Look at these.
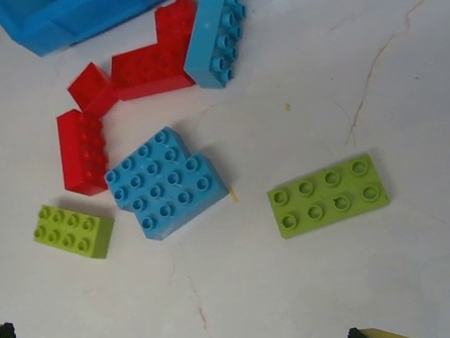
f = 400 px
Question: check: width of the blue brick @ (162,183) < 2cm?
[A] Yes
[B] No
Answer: B

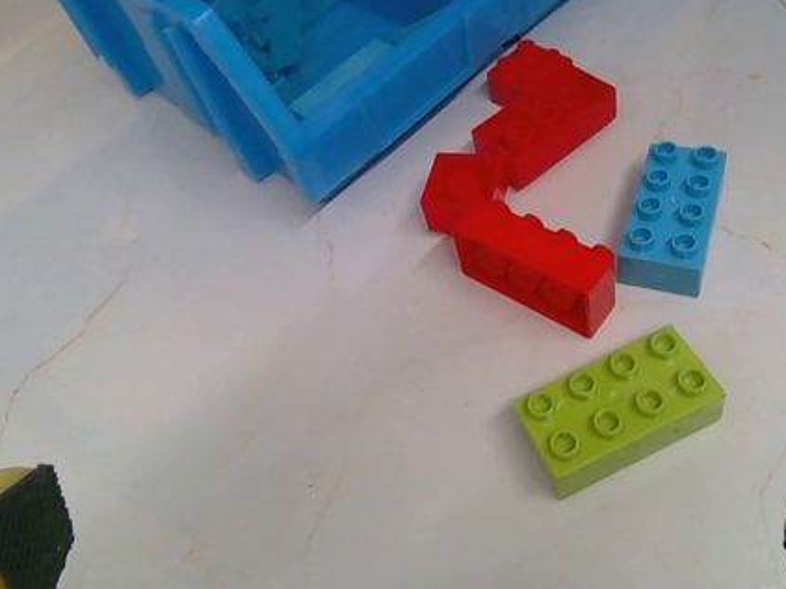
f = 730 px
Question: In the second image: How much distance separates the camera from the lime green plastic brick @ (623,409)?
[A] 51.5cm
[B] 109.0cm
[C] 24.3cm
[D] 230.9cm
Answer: C

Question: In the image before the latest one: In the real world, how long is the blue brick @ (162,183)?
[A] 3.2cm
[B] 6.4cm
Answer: B

